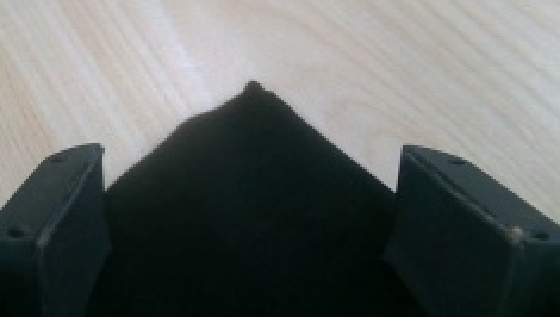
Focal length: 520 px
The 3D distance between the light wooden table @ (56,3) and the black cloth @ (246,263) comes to 109 mm.
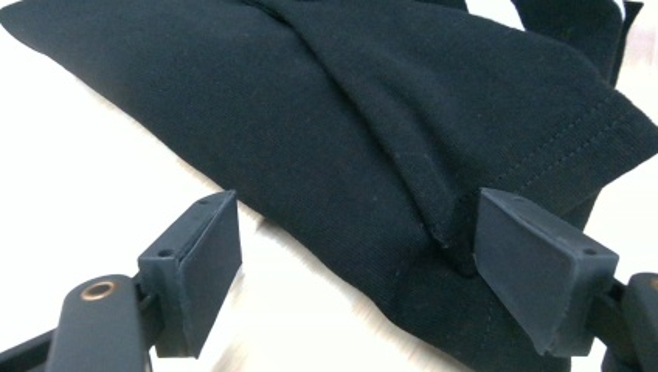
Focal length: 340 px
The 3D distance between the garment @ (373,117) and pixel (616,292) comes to 86 mm.
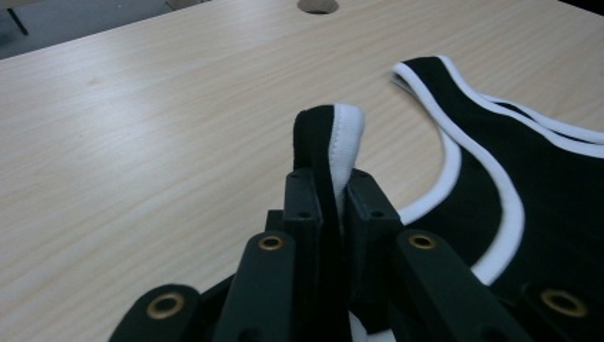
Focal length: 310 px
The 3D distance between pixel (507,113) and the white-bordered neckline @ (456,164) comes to 72 mm.
